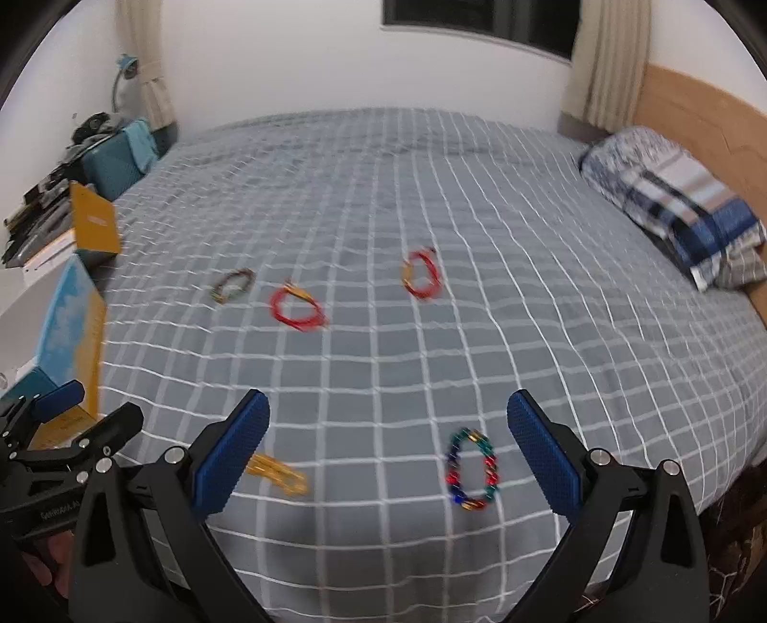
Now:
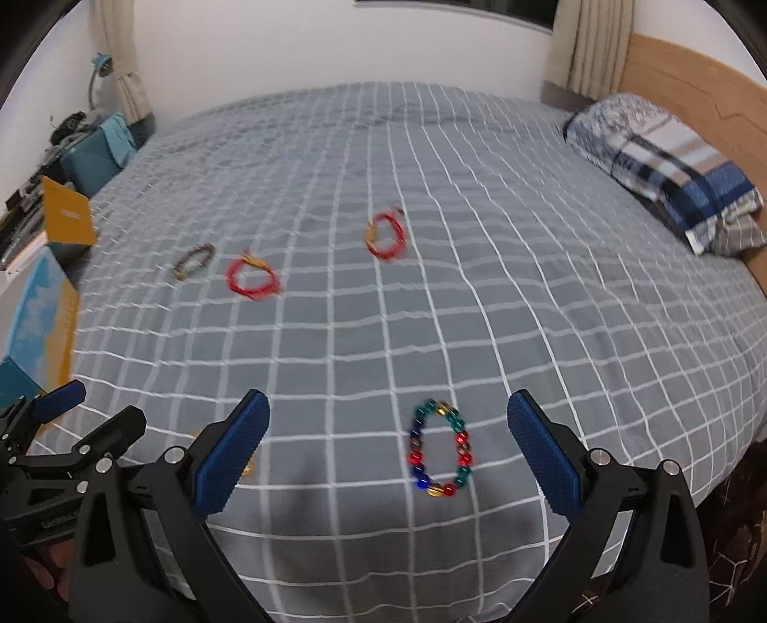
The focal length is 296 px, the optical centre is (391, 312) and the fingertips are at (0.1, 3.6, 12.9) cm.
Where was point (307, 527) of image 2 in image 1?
[360, 538]
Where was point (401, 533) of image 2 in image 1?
[439, 540]
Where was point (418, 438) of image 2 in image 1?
[455, 460]
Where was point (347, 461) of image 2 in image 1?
[395, 481]
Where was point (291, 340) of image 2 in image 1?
[339, 371]
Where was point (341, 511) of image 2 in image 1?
[391, 523]
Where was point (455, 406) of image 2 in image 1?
[485, 434]
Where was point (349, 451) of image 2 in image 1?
[396, 472]
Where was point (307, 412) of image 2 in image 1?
[357, 438]
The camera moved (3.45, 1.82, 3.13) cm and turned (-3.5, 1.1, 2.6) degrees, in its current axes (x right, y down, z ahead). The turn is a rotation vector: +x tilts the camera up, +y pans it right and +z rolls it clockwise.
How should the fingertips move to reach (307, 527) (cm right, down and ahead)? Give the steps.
Match in image 1: (360, 538)
Lens distortion: too large to triangulate
Depth by eye ≈ 14.8 cm
Right of the camera ≈ -5.4 cm
Down from the camera ≈ 13.9 cm
From the fingertips = (right, down, depth) - fingertips = (-5.4, 13.9, 14.8) - (0.1, 3.6, 12.9) = (-5.5, 10.3, 1.9) cm
Between the fingers? no
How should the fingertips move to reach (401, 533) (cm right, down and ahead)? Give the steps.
Match in image 1: (439, 540)
Lens distortion: too large to triangulate
Depth by eye ≈ 15.0 cm
Right of the camera ≈ 0.6 cm
Down from the camera ≈ 14.1 cm
From the fingertips = (right, down, depth) - fingertips = (0.6, 14.1, 15.0) - (0.1, 3.6, 12.9) = (0.5, 10.5, 2.1) cm
Between the fingers? no
